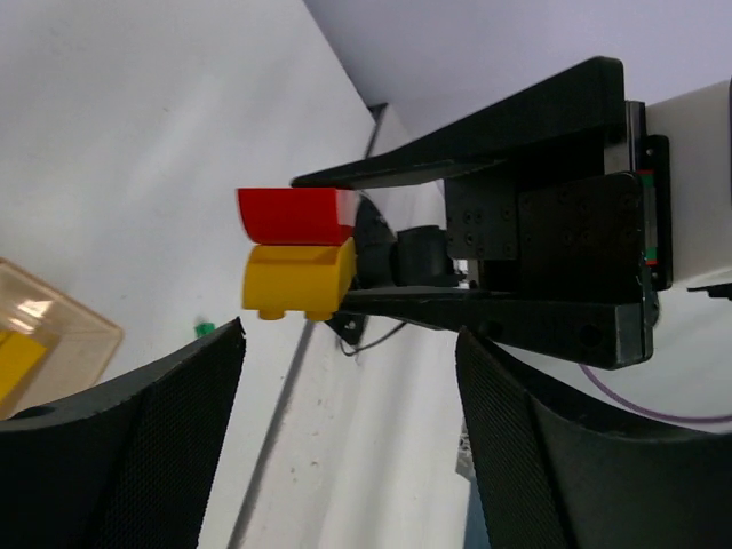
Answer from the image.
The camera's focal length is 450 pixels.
depth of the spot at [454, 532] -> Looks like 81.9 cm.
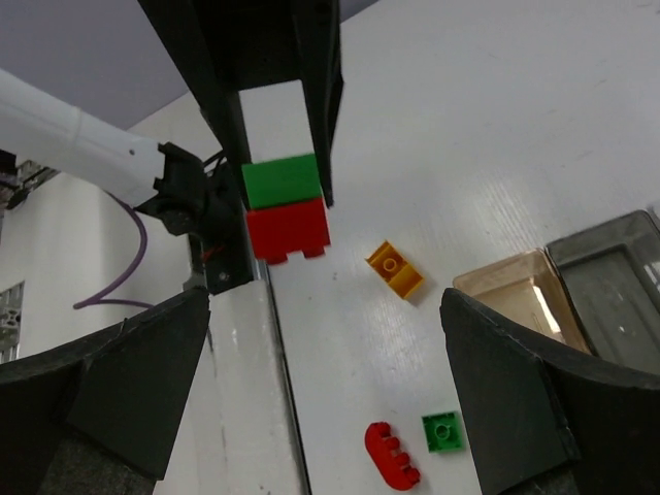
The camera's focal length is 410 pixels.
depth of the spot at [329, 163] -> Looks like 18.5 cm.
